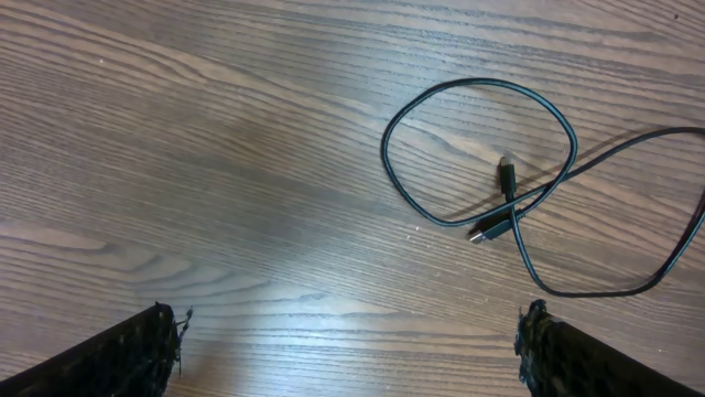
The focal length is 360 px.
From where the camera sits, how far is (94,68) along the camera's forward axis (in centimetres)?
25.8

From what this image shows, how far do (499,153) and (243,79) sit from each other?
0.694 ft

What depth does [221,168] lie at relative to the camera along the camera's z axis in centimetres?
28.2

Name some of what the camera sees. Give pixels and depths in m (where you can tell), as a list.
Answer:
- wooden table (198, 165): 0.281 m
- short black cable (384, 149)

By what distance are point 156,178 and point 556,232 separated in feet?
1.12

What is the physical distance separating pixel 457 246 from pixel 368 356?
13.3 centimetres

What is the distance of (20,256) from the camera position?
11.34 inches

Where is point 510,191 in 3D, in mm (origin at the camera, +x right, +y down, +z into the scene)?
(128, -7, 293)

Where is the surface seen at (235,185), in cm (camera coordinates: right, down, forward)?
(-9.6, -1.1, 28.7)

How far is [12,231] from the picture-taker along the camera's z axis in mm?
283

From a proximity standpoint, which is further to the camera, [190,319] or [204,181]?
[190,319]

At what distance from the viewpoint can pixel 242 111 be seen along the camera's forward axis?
273 millimetres

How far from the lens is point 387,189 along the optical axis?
296 millimetres

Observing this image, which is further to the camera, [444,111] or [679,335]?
[679,335]

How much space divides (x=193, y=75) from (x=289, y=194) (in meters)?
0.11

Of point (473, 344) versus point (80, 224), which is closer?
point (80, 224)

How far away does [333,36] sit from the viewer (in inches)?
10.44

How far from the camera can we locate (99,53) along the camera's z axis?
0.26 m
